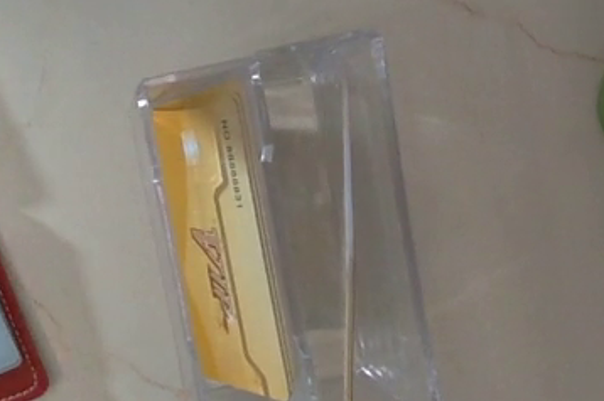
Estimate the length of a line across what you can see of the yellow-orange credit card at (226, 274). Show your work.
Real size ≈ 8.9 cm
Opposite edges: (195, 95), (248, 392)
Apparent size = √((248 − 195)² + (392 − 95)²) = 302 px
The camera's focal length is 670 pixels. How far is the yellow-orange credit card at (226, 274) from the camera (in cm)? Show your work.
Distance from the camera = focal length × real size ÷ apparent size = 670 × 8.9 ÷ 302 = 19.7 cm
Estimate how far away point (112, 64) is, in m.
0.22
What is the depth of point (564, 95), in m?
0.22
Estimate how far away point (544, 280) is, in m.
0.23
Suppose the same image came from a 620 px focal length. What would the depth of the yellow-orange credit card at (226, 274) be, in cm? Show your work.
Distance from the camera = focal length × real size ÷ apparent size = 620 × 8.9 ÷ 302 = 18.3 cm
